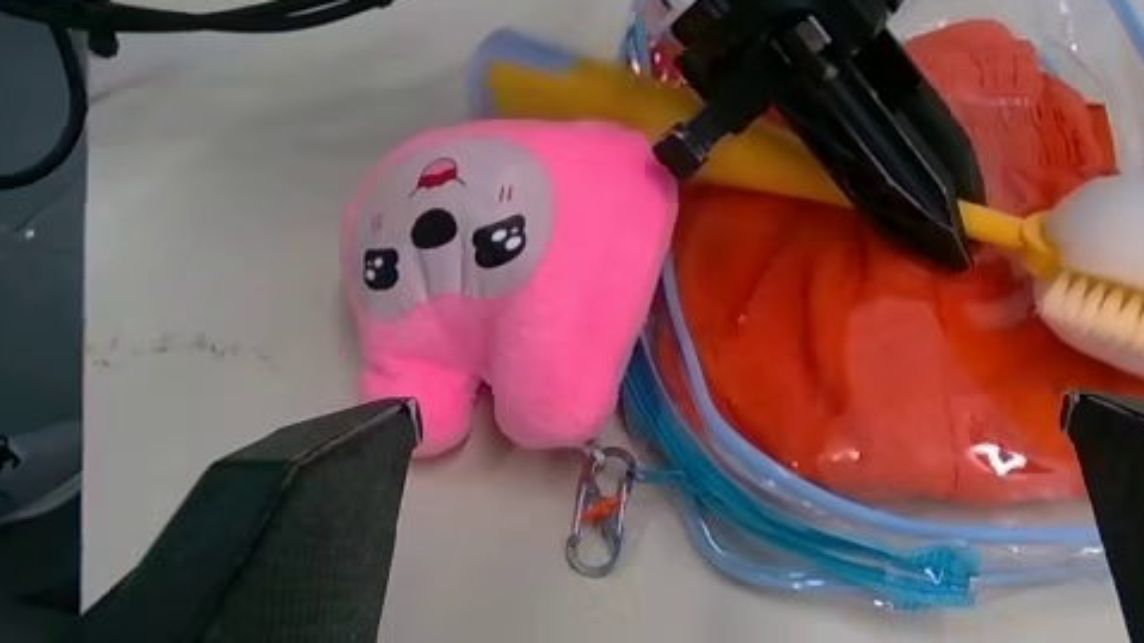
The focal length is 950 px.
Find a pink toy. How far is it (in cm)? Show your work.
Location: (507, 242)
Opposite edges: (508, 123), (508, 436)
Size in the image = 436 - 123 = 313 px
Physical size: about 8.1 cm
Distance = focal length * physical size / size in the image = 950 * 8.1 / 313 = 24.6 cm
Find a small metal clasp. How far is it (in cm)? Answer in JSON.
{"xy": [595, 510], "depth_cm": 24.2}
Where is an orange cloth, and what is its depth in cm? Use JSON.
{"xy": [894, 378], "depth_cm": 24.8}
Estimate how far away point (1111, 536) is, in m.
0.092
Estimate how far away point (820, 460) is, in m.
0.236
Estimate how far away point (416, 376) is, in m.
0.242
